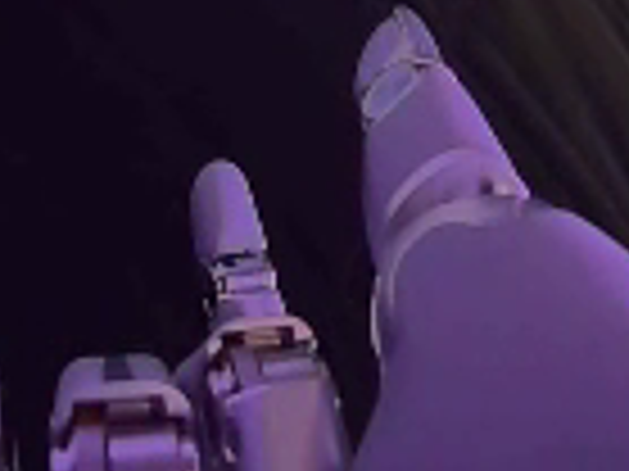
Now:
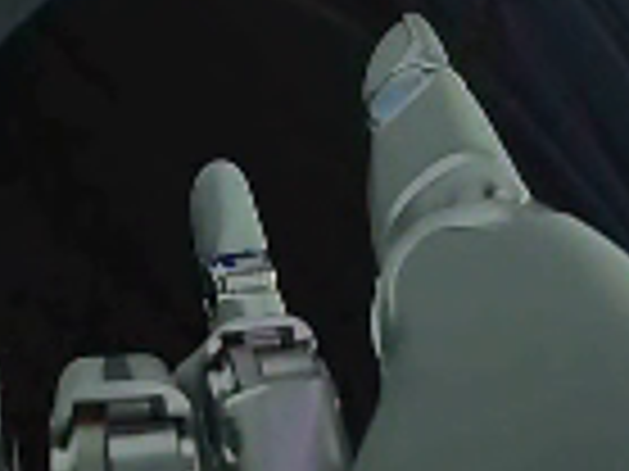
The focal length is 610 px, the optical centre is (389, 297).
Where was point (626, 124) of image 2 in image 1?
[621, 106]
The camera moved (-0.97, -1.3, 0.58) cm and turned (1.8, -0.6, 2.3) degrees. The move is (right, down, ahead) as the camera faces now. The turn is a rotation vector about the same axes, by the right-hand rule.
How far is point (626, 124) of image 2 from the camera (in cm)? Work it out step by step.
In image 1: (621, 106)
Lens distortion: too large to triangulate
Depth by eye ≈ 136.7 cm
